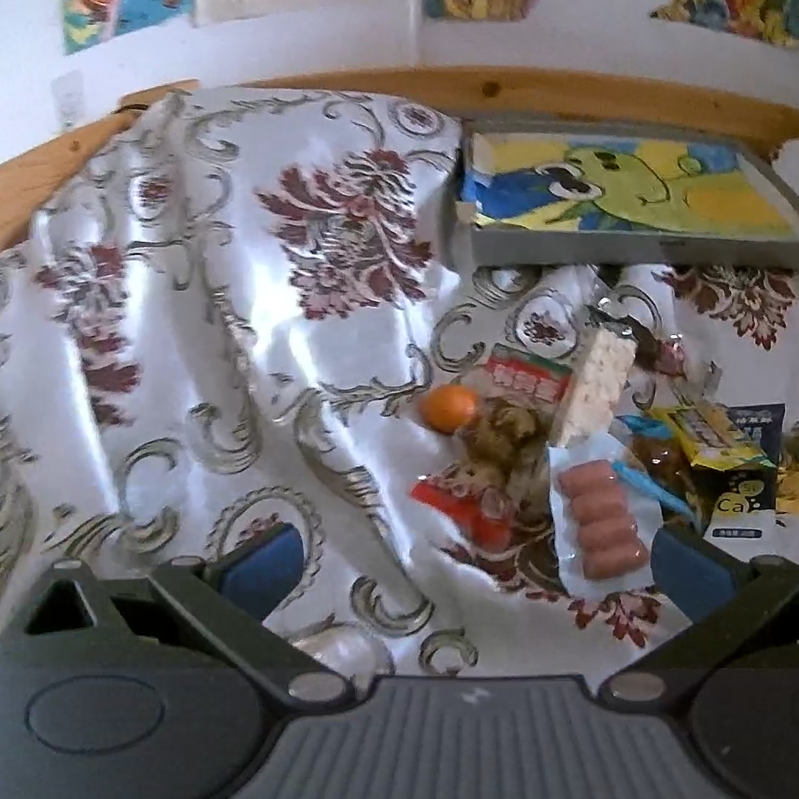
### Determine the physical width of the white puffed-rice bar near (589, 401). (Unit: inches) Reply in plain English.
The white puffed-rice bar near (589, 401) is approximately 1.3 in in width.

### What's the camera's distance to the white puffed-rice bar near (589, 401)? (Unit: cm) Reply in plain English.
The white puffed-rice bar near (589, 401) has a depth from the camera of 32.8 cm.

